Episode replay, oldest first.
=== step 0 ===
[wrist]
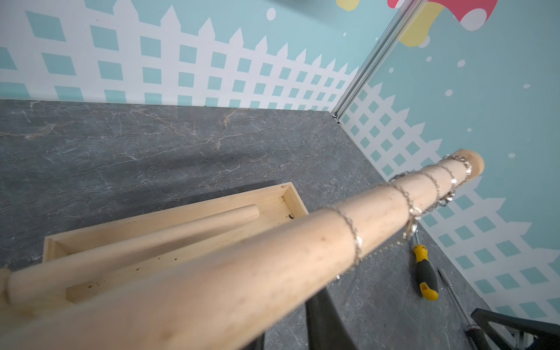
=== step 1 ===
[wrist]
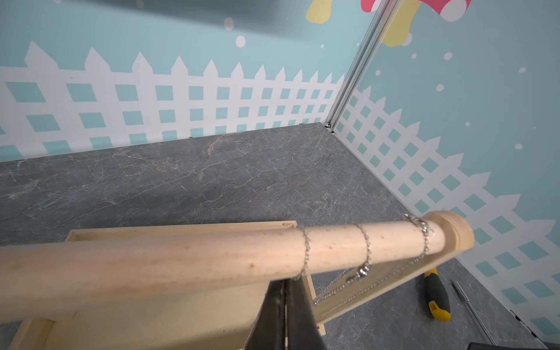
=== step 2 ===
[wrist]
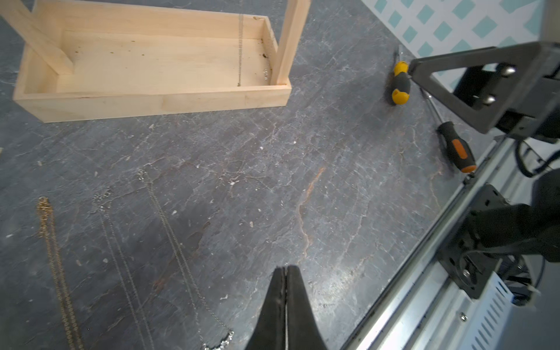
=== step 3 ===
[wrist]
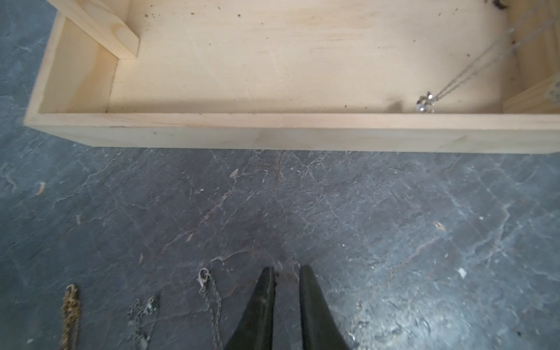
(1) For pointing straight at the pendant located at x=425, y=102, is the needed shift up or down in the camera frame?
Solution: up
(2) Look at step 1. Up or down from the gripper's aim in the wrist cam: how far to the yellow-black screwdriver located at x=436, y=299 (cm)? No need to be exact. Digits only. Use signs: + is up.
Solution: -25
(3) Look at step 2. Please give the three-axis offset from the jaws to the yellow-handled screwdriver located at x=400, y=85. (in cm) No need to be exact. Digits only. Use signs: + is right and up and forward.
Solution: (+23, +5, +34)
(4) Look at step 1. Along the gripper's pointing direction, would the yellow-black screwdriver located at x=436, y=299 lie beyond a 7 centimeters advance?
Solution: Yes.
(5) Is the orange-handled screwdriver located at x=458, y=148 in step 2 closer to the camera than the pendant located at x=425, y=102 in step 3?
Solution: No.
